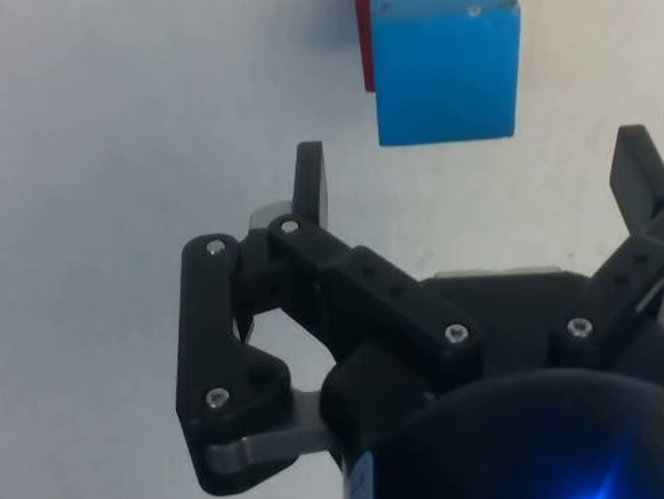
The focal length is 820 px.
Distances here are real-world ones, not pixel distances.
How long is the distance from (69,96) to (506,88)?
222 mm

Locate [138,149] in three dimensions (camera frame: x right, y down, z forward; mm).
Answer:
(-97, -50, 424)

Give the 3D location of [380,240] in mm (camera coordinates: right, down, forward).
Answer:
(27, -5, 455)

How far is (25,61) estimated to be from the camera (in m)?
0.397

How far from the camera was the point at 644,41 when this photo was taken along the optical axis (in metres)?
0.384

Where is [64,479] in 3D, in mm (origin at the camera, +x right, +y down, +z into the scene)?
(-185, 160, 582)

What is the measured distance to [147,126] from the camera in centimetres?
41.6

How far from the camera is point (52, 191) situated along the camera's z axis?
0.440 m

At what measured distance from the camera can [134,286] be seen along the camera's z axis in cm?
47.8

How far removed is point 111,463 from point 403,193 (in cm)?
29.1

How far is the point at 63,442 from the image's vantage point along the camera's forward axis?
1.832 feet

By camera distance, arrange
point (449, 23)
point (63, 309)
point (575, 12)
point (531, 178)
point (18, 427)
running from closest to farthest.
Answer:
point (449, 23), point (575, 12), point (531, 178), point (63, 309), point (18, 427)

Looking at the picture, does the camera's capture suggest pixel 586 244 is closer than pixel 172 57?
No

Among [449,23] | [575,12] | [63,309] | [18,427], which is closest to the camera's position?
[449,23]

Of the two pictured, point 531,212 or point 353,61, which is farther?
point 531,212

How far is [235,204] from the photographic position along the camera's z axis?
1.450 ft

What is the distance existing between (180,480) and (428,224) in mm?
273

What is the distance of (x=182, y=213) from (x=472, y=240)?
0.159 m

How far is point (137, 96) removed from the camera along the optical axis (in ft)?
1.333

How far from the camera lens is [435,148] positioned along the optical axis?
0.420 meters

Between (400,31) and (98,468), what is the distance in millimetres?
413

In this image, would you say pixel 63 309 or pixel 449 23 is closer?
pixel 449 23

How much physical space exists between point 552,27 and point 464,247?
129 millimetres
